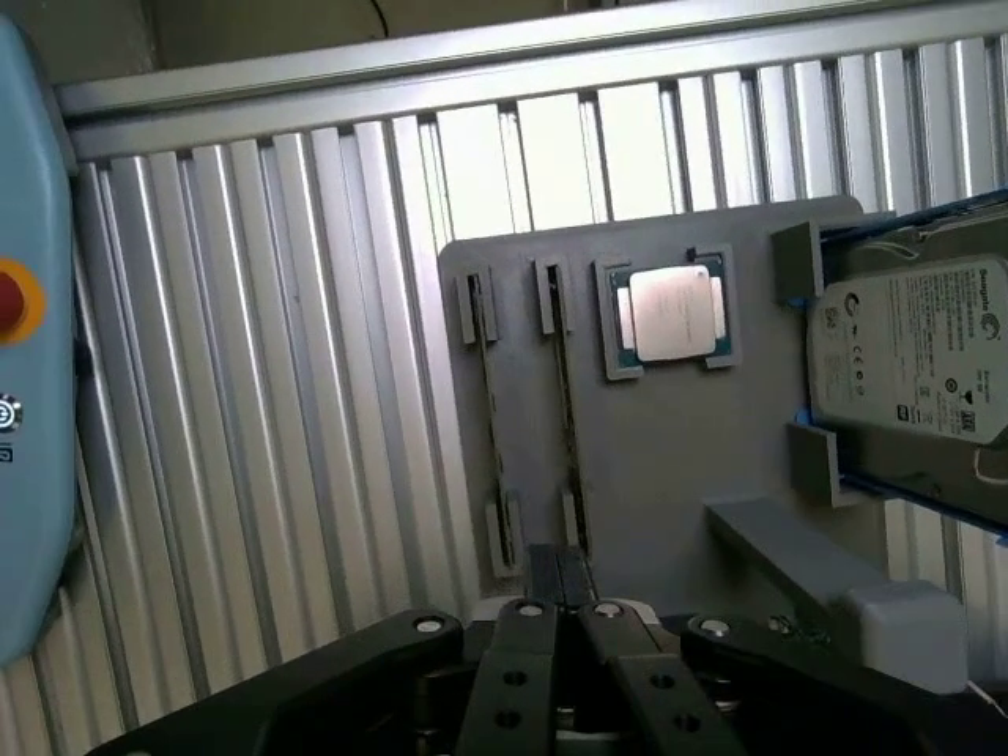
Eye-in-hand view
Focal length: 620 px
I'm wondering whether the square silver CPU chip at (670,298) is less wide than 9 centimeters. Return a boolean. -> true
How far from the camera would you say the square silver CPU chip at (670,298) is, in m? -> Approximately 0.288 meters.
